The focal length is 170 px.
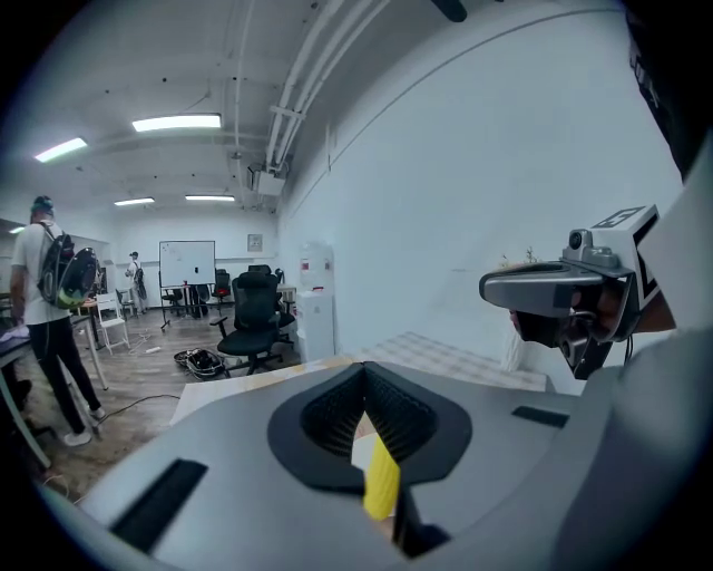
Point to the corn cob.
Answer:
(380,481)

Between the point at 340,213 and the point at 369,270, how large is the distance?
664mm

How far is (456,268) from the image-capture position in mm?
603

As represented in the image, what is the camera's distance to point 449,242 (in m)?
0.622

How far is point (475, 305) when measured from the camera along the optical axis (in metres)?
0.537

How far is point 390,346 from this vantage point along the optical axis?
647 millimetres

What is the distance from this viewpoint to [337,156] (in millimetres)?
1450

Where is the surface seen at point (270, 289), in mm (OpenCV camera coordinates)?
(-969, 87, 1757)

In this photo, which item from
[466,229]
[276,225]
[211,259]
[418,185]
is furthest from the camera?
[276,225]

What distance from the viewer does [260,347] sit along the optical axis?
128.4cm

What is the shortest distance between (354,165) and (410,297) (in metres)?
1.119

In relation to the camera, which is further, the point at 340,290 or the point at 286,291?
the point at 286,291

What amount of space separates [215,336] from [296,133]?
3863mm

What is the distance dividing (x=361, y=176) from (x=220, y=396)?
4.596ft

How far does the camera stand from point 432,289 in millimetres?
697

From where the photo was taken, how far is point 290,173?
3.257 m

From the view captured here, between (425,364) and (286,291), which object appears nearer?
(425,364)

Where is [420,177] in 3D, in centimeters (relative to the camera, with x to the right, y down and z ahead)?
(30.8, -50.3, 71.1)
